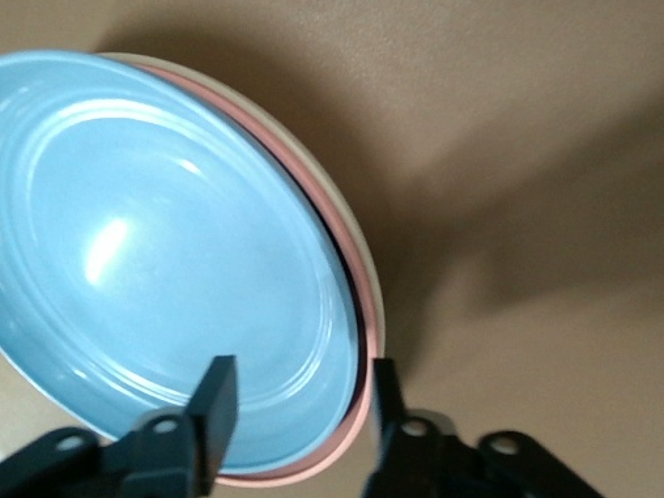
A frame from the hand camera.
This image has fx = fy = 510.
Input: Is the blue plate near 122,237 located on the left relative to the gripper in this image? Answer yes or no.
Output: yes
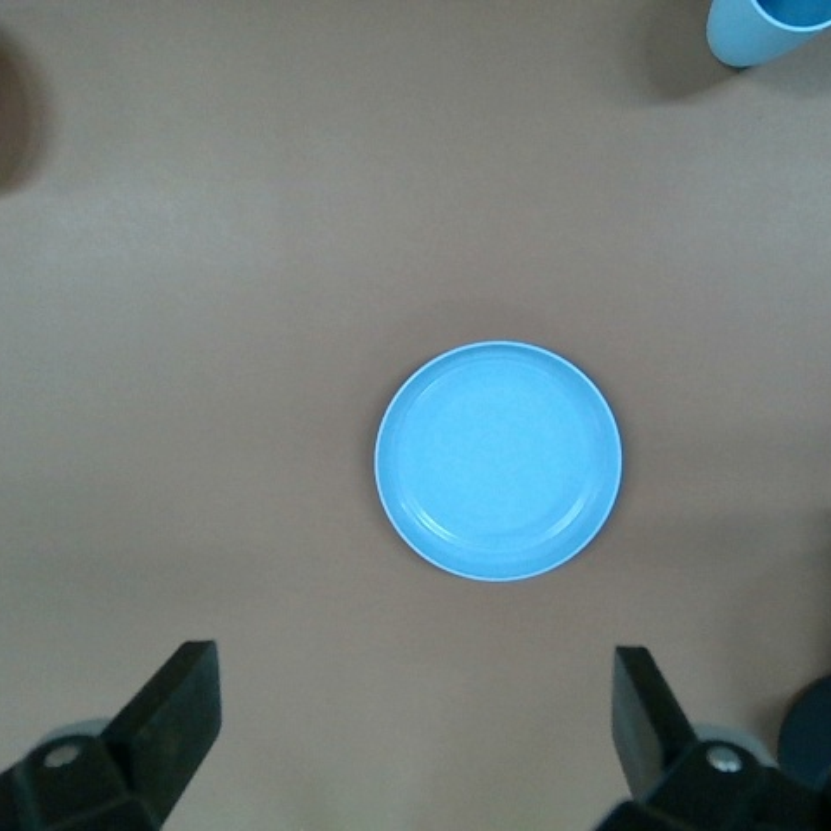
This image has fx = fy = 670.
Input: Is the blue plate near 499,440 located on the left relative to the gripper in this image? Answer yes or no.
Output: no
